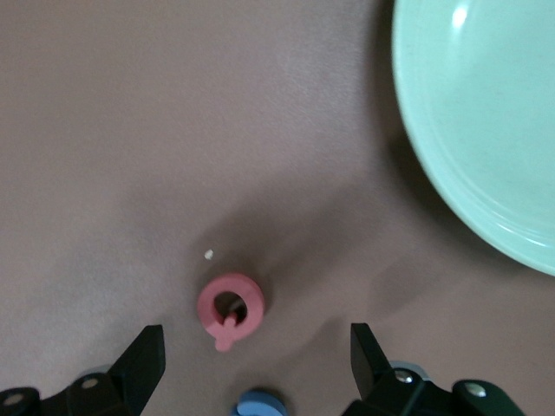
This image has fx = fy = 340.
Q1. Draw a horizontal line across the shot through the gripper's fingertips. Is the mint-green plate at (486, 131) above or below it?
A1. In the shot, the mint-green plate at (486, 131) is above the gripper's fingertips.

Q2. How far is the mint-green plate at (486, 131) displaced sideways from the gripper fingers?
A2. 4 in to the right, roughly.

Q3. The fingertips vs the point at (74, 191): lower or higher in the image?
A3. The fingertips are lower in the image.

